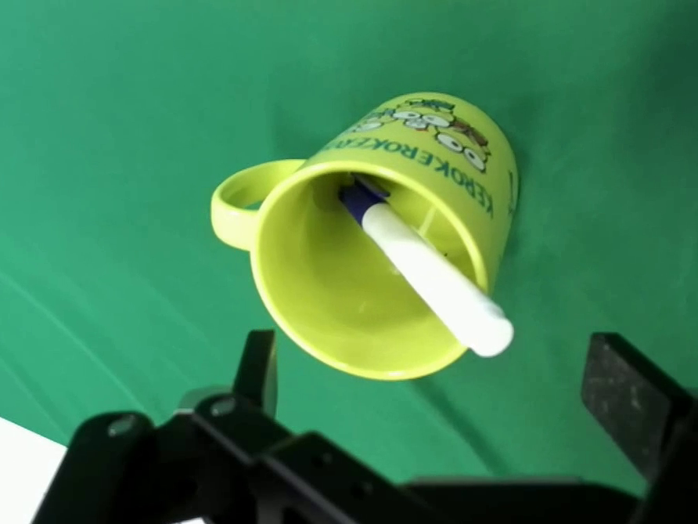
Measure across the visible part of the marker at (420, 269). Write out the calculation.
Real size: about 1.4 cm
Opposite edges: (408, 282), (438, 253)
Size in pixels = sqrt((438 - 408)^2 + (282 - 253)^2) = 42 px
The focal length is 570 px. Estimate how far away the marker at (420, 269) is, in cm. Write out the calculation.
Distance from the camera = focal length * real size / size in pixels = 570 * 1.4 / 42 = 19.0 cm
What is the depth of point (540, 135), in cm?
24.3
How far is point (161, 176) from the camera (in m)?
0.334
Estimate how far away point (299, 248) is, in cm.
23.9
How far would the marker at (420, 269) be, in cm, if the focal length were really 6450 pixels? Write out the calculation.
Distance from the camera = focal length * real size / size in pixels = 6450 * 1.4 / 42 = 215.0 cm
